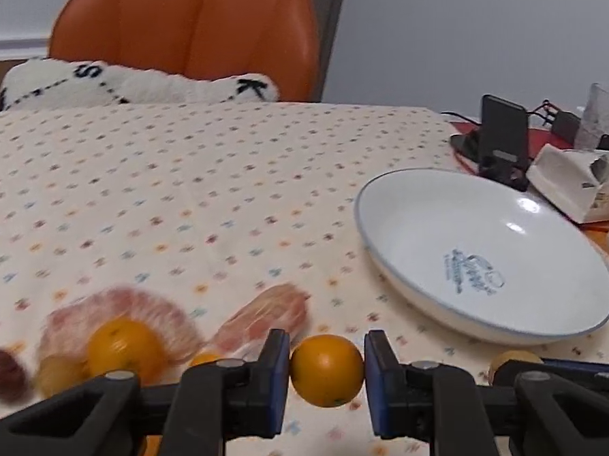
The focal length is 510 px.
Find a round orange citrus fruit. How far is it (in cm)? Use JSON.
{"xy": [325, 364], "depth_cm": 13.6}
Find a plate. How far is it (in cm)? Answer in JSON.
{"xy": [483, 256], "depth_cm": 39.8}
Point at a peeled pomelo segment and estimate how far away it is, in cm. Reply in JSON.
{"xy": [67, 331], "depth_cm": 23.5}
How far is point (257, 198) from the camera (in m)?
0.410
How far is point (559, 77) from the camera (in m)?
1.032
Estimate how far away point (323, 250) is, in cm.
37.2
